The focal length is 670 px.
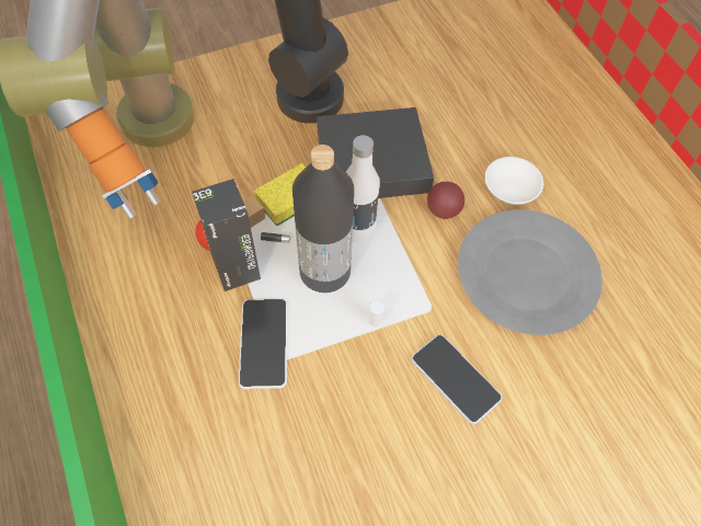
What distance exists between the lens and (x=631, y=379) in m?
1.063

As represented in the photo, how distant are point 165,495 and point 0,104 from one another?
27.31 inches

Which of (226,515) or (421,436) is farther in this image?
(421,436)

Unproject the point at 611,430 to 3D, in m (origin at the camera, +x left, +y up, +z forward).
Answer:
(-0.398, -0.254, 1.022)

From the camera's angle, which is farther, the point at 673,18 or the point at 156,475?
the point at 673,18

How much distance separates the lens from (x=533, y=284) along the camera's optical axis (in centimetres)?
114.1

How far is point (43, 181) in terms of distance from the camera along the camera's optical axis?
1231 mm

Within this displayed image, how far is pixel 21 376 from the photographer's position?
6.643 ft

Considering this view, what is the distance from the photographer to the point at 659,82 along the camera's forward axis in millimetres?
1272

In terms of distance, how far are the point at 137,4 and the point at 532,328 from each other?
794 millimetres

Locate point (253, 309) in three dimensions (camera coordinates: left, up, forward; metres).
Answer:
(0.159, -0.076, 1.099)

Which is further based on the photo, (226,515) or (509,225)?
(509,225)

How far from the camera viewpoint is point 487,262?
116.0cm

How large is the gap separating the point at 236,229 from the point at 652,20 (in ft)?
2.835

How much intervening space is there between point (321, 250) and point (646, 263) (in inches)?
23.00

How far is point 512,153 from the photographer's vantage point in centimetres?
128.7

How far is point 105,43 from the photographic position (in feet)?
3.572
